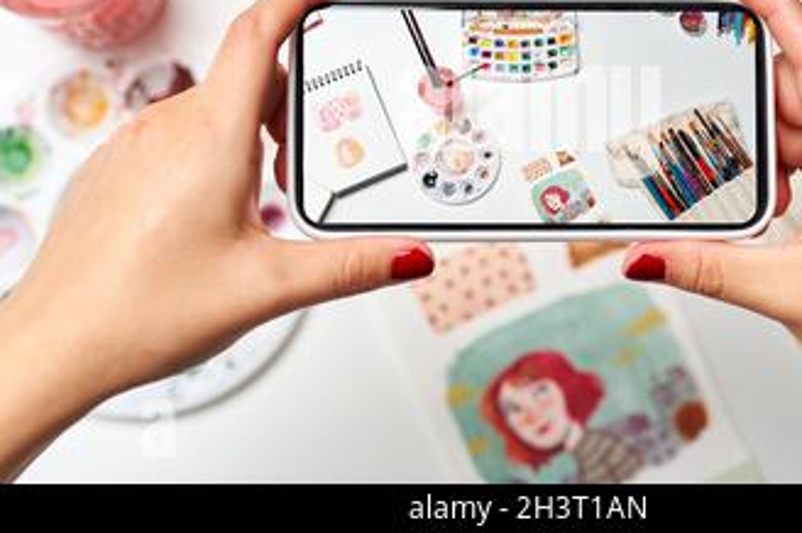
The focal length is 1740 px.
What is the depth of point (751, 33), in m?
0.540
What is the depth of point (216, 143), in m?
0.510
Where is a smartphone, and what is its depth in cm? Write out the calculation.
Location: (529, 118)
Opposite edges: (289, 118), (773, 123)
Apparent size = √((773 − 289)² + (123 − 118)²) = 484 px
True size ≈ 15.0 cm
Distance from the camera = focal length × true size / apparent size = 1740 × 15.0 / 484 = 53.9 cm
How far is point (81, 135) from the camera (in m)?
0.622
